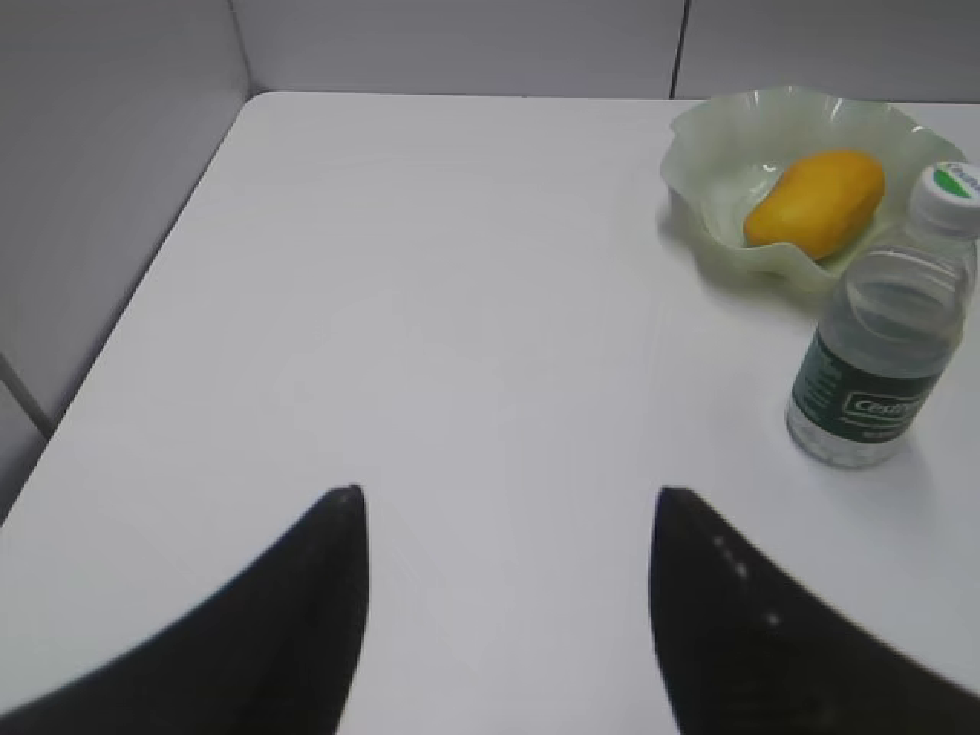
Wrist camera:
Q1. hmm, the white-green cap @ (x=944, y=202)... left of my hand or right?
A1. Right.

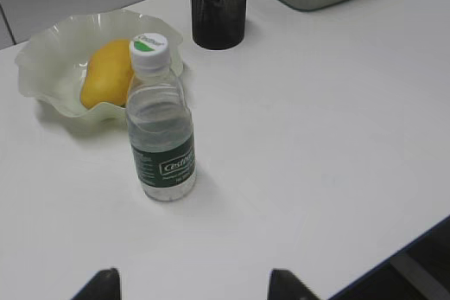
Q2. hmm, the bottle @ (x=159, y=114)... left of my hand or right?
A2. Left.

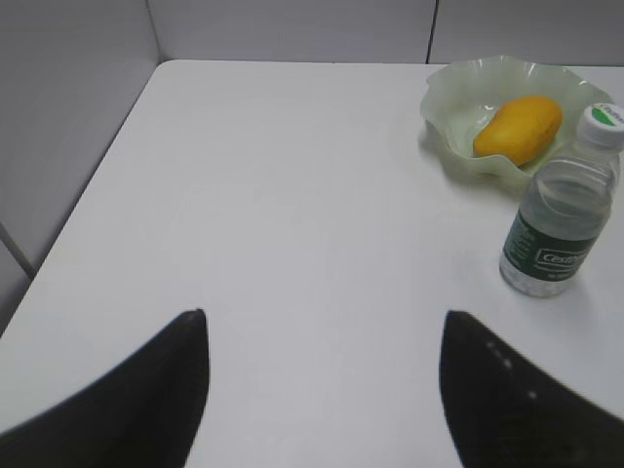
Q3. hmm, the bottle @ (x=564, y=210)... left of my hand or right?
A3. Right.

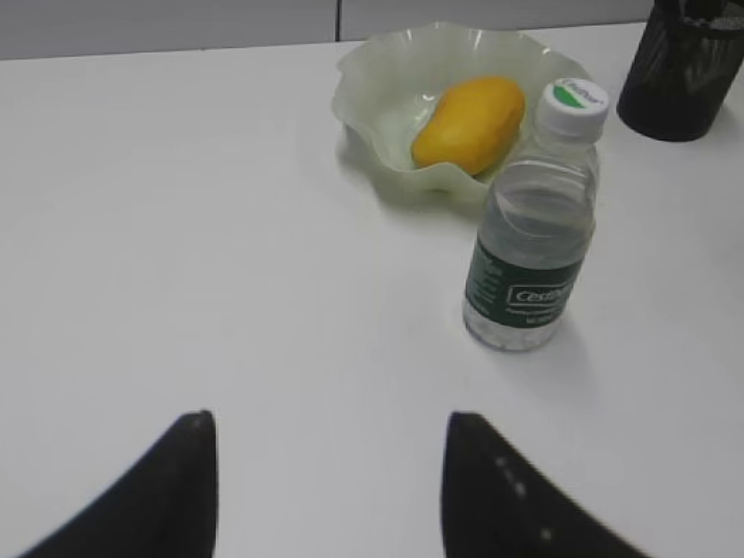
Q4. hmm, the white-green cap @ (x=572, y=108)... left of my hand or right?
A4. Right.

